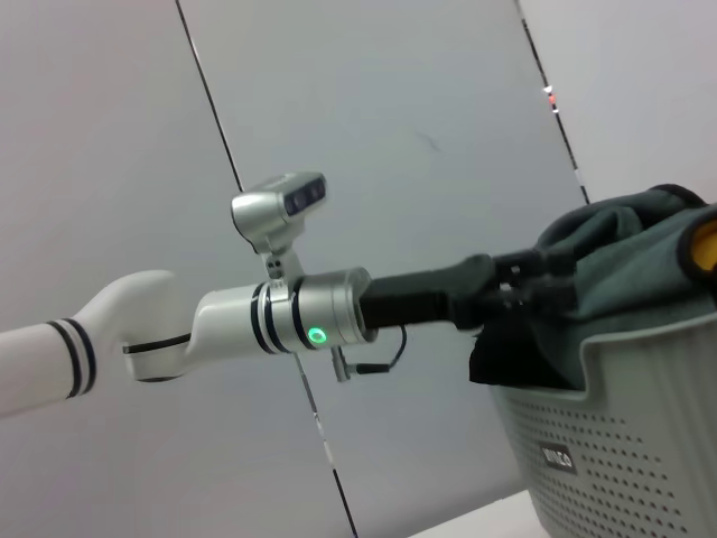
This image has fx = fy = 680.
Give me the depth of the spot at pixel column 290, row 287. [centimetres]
The spot at pixel column 290, row 287 sits about 48 centimetres away.
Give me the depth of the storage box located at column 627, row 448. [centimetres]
The storage box located at column 627, row 448 sits about 42 centimetres away.
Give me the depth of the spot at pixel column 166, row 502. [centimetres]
The spot at pixel column 166, row 502 sits about 70 centimetres away.
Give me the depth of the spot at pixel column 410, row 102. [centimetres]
The spot at pixel column 410, row 102 sits about 82 centimetres away.
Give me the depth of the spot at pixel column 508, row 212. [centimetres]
The spot at pixel column 508, row 212 sits about 82 centimetres away.
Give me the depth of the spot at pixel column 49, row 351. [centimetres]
The spot at pixel column 49, row 351 sits about 44 centimetres away.
